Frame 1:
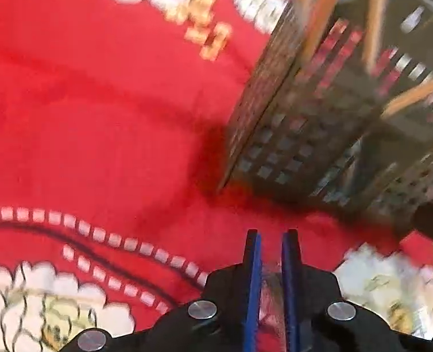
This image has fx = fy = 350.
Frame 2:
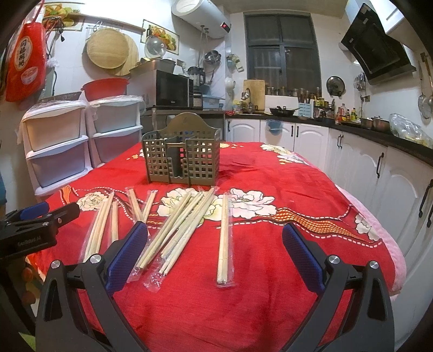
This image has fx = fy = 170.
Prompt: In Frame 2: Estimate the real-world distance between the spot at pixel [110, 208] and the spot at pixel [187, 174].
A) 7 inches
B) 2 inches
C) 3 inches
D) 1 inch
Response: A

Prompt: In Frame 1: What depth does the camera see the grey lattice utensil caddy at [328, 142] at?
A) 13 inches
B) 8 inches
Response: B

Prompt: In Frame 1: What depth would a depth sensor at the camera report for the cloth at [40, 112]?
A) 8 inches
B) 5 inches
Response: A

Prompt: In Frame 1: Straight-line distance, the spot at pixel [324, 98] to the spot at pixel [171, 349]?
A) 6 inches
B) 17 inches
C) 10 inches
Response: A

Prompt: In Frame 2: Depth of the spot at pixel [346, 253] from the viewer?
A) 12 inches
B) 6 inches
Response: B

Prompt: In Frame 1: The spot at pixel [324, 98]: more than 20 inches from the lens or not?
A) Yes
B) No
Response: B

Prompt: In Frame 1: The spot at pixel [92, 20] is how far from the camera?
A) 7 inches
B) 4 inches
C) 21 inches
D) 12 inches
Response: D

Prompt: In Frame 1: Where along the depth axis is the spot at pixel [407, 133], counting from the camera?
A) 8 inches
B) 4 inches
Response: A

